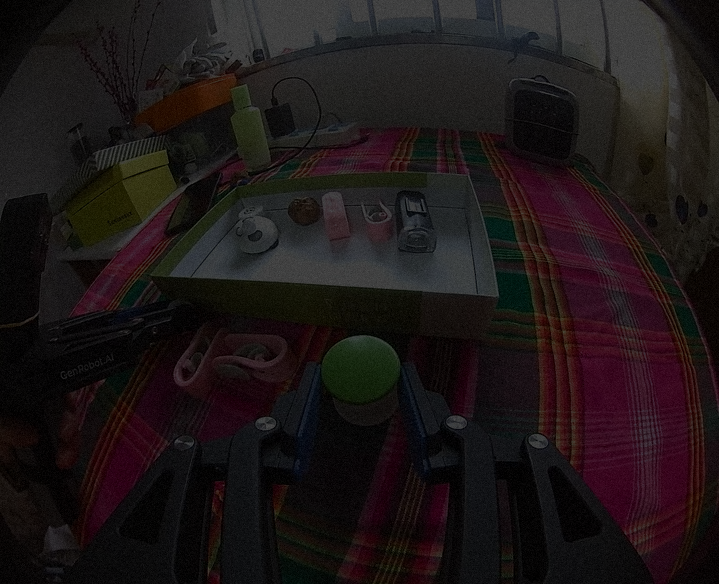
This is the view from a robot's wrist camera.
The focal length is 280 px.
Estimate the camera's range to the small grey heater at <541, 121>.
Somewhere near 26.5 cm.
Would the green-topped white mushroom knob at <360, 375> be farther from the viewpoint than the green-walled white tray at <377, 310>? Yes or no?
no
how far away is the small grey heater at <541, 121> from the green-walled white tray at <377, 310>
38.3 cm or so.
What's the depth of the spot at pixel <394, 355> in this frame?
Roughly 11.7 cm.
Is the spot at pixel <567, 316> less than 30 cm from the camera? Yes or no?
yes
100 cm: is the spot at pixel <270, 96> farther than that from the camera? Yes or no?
no
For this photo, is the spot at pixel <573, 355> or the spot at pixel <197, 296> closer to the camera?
The spot at pixel <573, 355> is closer.
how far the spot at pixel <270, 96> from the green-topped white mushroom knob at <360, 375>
The distance is about 73.6 cm.
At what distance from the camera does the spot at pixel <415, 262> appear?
19.2 cm or so.
